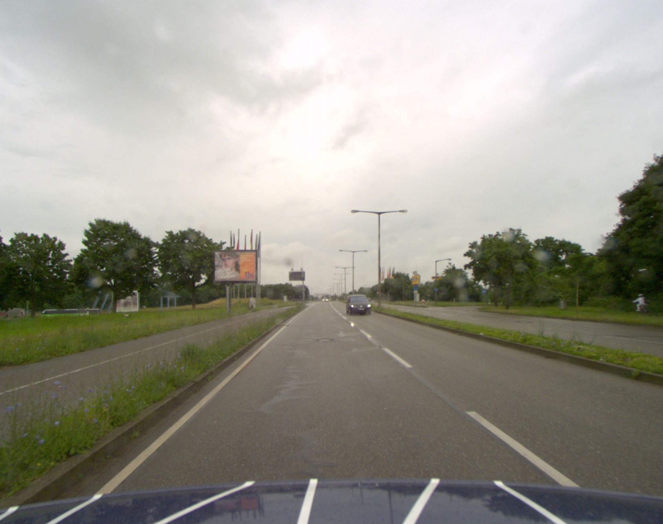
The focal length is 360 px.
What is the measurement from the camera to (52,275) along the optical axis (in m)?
45.5

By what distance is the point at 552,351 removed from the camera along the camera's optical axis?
8445 millimetres

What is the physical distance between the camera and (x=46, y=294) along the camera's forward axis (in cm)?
4676

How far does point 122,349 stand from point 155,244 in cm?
4828

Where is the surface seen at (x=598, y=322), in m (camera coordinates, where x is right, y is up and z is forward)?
(16.59, -3.86, 23.11)

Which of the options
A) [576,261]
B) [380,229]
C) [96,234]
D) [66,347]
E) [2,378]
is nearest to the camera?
[2,378]

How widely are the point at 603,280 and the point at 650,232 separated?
11.7 metres

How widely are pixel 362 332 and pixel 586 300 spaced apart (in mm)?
32172

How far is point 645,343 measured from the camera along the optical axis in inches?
501

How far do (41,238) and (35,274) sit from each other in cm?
630

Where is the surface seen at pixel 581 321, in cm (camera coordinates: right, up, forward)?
(1658, -410, 2467)

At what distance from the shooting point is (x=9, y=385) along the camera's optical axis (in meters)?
6.10

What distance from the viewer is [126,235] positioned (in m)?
48.7

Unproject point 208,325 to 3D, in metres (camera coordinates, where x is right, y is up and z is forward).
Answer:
(-6.85, -3.49, 19.14)

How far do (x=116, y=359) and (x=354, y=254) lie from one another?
6417 centimetres

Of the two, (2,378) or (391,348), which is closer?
(2,378)

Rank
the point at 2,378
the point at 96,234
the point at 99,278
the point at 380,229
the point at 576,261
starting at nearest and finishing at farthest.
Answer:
the point at 2,378 < the point at 576,261 < the point at 380,229 < the point at 99,278 < the point at 96,234

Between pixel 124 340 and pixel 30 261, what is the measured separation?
45.4 m

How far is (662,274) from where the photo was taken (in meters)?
33.0

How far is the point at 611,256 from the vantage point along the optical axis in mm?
29397

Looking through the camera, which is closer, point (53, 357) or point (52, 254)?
point (53, 357)

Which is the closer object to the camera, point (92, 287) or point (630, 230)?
point (630, 230)

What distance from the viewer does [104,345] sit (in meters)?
10.5
